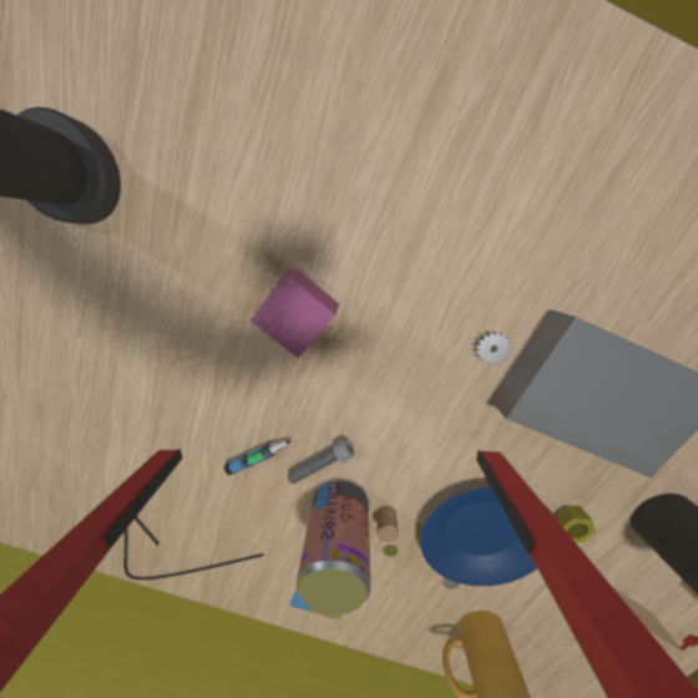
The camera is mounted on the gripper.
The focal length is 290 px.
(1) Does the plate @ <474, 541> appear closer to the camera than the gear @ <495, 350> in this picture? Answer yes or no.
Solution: No
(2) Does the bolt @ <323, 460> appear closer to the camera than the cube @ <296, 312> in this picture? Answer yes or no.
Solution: No
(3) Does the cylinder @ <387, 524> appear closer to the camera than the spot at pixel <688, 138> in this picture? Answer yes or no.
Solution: No
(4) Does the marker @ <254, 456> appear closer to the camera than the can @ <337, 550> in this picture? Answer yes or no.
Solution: No
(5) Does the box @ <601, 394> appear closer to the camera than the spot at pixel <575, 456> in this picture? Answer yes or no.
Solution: Yes
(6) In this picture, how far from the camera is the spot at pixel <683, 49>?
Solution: That's 0.226 meters.
